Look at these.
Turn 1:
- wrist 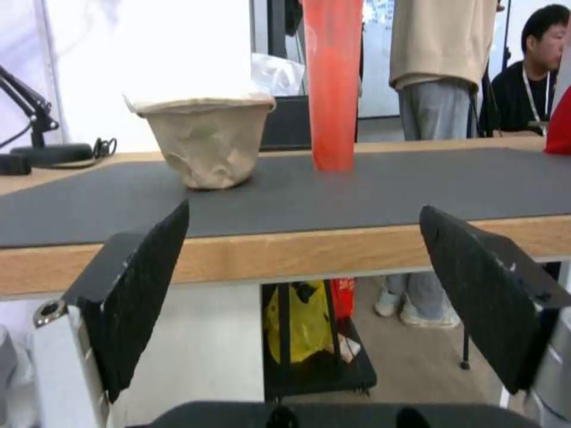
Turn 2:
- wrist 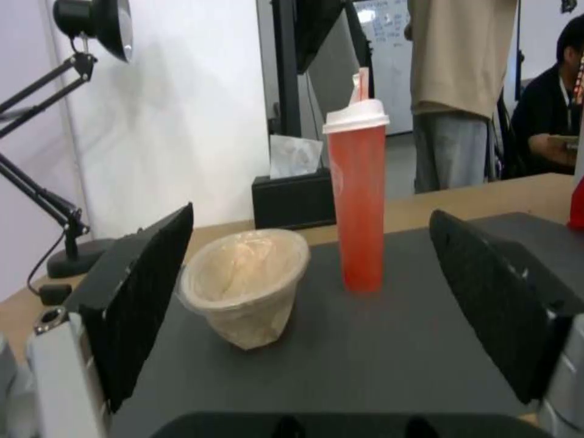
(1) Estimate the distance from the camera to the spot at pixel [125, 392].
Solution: About 0.083 metres.
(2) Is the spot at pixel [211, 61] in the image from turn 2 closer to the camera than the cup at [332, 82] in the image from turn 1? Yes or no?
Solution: No.
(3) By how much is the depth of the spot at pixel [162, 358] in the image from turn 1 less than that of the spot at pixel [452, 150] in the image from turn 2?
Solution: 0.234 metres.
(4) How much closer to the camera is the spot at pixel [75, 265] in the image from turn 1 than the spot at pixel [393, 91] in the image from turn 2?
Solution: 2.336 metres.
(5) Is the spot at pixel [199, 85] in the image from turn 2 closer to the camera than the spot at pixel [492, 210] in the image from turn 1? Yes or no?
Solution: No.
